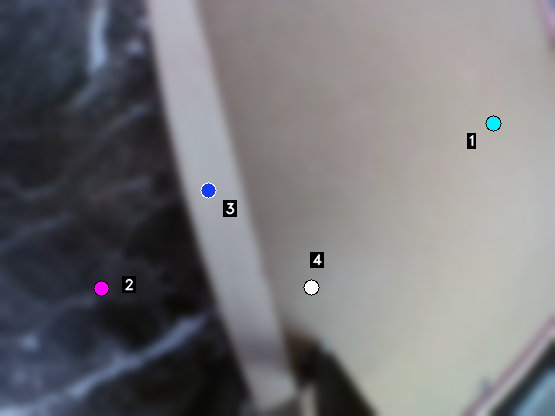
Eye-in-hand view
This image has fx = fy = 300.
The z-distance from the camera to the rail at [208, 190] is 0.073 meters.
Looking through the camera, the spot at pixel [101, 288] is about 0.083 meters away.
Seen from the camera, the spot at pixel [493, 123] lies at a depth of 0.116 meters.
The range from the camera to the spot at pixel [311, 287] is 0.093 meters.
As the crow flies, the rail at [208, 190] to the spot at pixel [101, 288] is 0.050 meters.
